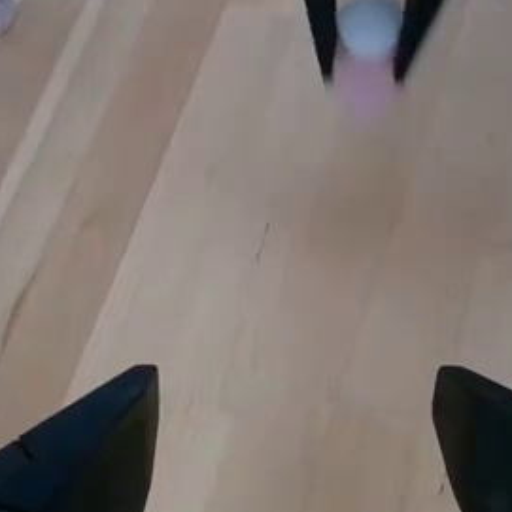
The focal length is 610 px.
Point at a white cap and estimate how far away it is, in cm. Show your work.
Location: (371, 16)
Endpoints: (337, 23), (401, 23)
Apparent span = 401 - 337 = 64 px
Actual span ≈ 2.4 cm
Distance = focal length × actual span / apparent span = 610 × 2.4 / 64 = 22.9 cm
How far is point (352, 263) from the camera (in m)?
0.333
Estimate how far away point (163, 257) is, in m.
0.351
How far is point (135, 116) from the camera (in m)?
0.376
